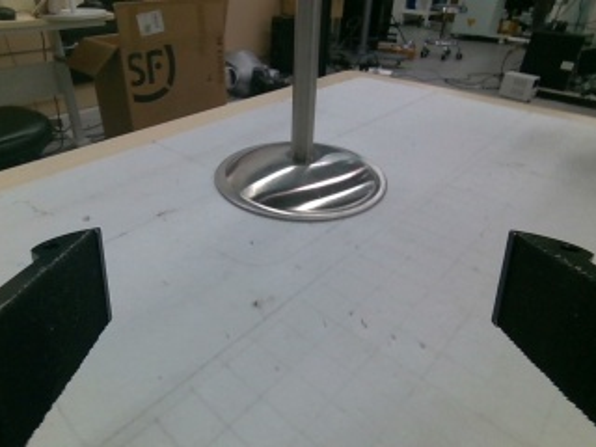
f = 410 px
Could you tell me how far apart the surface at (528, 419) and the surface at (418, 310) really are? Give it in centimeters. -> 7.0 cm
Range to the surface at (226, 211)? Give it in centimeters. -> 30.9 cm
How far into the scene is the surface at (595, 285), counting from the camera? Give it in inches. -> 2.9 in
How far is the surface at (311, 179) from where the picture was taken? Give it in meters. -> 0.343 m
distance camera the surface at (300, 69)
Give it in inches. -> 12.2 in
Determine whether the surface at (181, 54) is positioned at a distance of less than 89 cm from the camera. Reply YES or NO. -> NO
